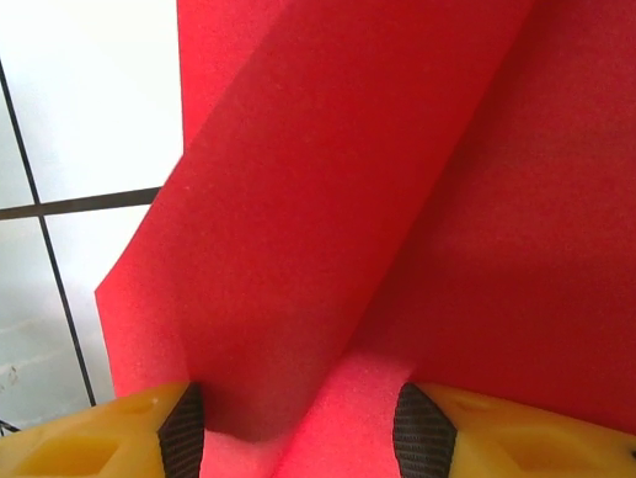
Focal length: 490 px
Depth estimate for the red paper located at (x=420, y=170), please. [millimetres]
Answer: about 74 millimeters
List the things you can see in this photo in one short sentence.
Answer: A red sheet of material, white tiles with dark lines between them, and two yellow gripper fingers with black ribbed tips.
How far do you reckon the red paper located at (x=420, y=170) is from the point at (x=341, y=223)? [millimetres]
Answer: about 15 millimeters
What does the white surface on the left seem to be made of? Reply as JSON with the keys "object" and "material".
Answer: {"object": "white surface on the left", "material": "glazed tile, probably ceramic"}
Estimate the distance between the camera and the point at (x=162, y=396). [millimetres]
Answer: about 81 millimeters
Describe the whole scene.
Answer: A red sheet with a raised fold running diagonally covers most of the view. White tiles with dark joints show on the left. Two yellow gripper fingers with black ribbed tips reach in from the bottom corners, on either side of the lower part of the fold.
